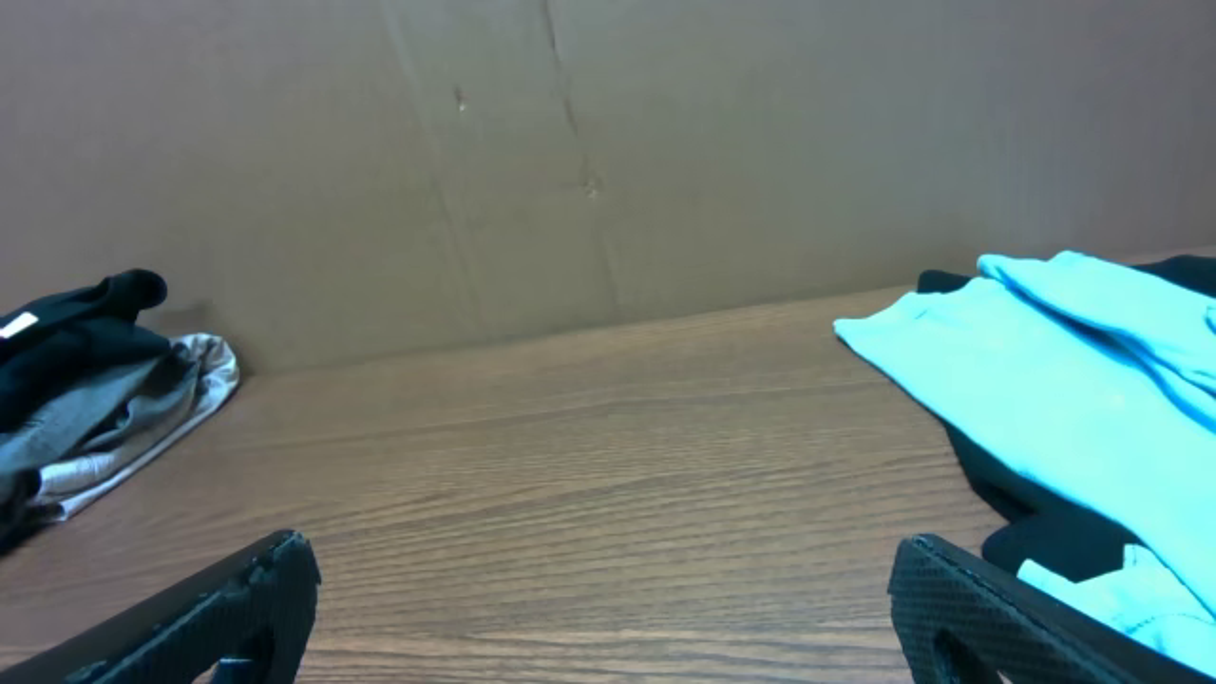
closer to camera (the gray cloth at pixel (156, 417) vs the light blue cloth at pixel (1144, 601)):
The light blue cloth
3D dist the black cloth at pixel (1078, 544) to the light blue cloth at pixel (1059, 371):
17.8 centimeters
